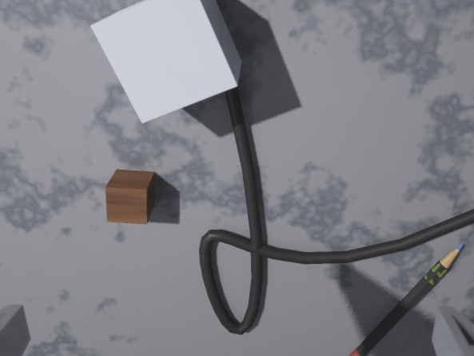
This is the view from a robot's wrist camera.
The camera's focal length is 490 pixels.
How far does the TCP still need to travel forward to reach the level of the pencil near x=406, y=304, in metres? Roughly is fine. Something like 0.14 m.
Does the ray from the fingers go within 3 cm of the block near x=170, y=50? nope
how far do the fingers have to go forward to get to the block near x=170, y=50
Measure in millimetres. Roughly 100 mm ahead of the tips.
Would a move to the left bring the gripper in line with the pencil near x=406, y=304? nope
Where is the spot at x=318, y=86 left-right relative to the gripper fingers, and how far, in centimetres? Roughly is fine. 3 cm right to line up with the spot at x=318, y=86.
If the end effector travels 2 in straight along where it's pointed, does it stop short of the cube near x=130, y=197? yep
